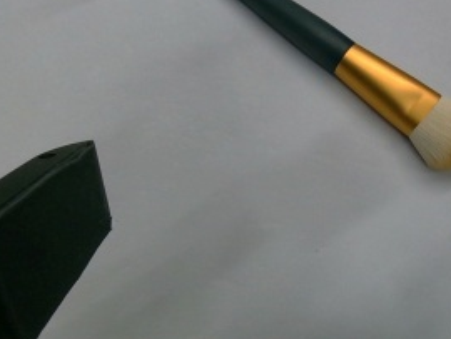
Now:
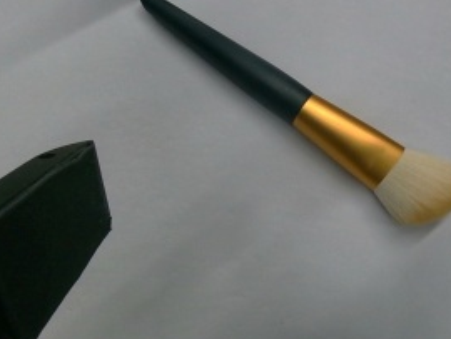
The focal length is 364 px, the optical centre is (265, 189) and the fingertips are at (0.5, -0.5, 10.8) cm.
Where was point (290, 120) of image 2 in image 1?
[332, 69]
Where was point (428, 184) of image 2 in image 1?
out of view
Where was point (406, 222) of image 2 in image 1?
[440, 168]
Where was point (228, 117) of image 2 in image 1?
[271, 64]
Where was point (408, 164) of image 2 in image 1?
[444, 111]
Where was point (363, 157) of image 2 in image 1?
[400, 104]
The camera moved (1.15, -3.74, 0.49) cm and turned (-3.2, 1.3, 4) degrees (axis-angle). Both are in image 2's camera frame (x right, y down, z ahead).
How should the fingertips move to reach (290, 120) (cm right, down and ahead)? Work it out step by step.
In image 1: (332, 69)
Lens distortion: small
Corrected for the turn = (332, 69) rotated by (3.2, -1.3, -4) degrees = (315, 42)
Disparity in y = 42 − 120 = -78 px
Pixels from centre = 42 − 189 = -147 px
Depth = (focal length × move down − pixels from centre × move ahead) / disparity = (364 × (-3.74) − (-147) × 0.49) / (-78) = (-1361.36 − (-72.03)) / (-78) = -1289.33 / (-78) = 16.5 cm
Right of the camera = (x − centre x) × depth / focal length = (290 − 265) × 16.5 / 364 = 1.1 cm
Down from the camera = (y − centre y) × depth / focal length = (120 − 189) × 16.5 / 364 = -3.1 cm
Offset = (right, down, depth) − fingertips = (1.1, -3.1, 16.5) − (0.5, -0.5, 10.8) = (0.6, -2.6, 5.7) cm
Would closing now pinch that exact spot? no
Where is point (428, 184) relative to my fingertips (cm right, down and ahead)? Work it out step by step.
In image 1: out of view, so can't triangulate
Depth by eye ≈ 14.7 cm
Right of the camera = (x − centre x) × depth / focal length = (428 − 265) × 14.7 / 364 = 6.6 cm
Down from the camera = (y − centre y) × depth / focal length = (184 − 189) × 14.7 / 364 = -0.2 cm
Offset = (right, down, depth) − fingertips = (6.6, -0.2, 14.7) − (0.5, -0.5, 10.8) = (6.1, 0.3, 3.9) cm
Would closing now pinch that exact spot? no
